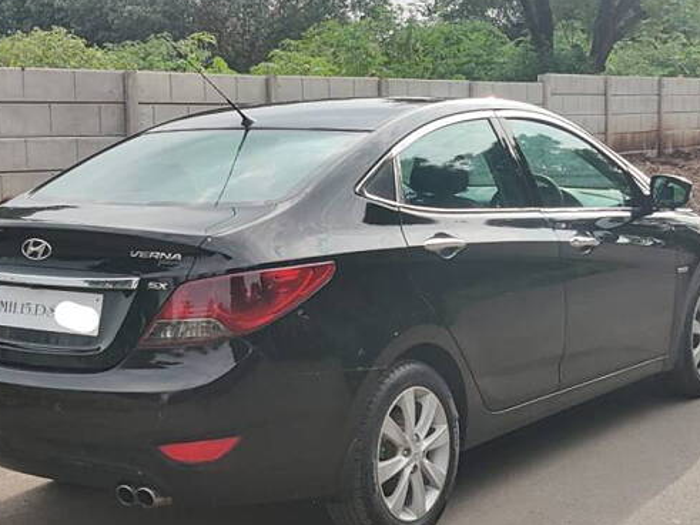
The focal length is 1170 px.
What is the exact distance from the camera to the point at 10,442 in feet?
12.3

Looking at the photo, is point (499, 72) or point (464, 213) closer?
point (464, 213)

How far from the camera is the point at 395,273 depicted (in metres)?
4.08

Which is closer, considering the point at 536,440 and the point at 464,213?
the point at 464,213

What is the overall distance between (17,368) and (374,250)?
1249 mm

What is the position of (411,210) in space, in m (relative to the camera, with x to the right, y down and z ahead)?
(0.23, -0.19, 4.32)

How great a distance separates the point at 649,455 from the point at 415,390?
158 centimetres

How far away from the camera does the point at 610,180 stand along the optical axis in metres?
5.68

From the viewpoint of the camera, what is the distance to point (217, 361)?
11.7ft

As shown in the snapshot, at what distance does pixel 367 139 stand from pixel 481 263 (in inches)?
25.4

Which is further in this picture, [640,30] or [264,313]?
[640,30]

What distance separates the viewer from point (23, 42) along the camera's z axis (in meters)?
14.9

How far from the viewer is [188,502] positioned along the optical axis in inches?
143

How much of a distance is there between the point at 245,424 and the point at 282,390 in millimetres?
162

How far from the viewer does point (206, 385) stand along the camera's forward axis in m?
3.53

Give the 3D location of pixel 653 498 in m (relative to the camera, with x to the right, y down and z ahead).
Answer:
(1.19, 0.92, 4.61)

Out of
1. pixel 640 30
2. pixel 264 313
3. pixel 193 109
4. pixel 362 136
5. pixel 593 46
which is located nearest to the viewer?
pixel 264 313

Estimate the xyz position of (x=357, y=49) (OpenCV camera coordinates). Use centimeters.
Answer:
(12, -376, 2070)

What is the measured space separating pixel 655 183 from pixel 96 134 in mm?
6257

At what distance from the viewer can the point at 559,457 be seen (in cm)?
522

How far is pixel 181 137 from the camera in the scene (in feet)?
15.9

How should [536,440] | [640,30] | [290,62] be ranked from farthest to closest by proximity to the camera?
[640,30], [290,62], [536,440]

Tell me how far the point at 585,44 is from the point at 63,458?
31626 mm
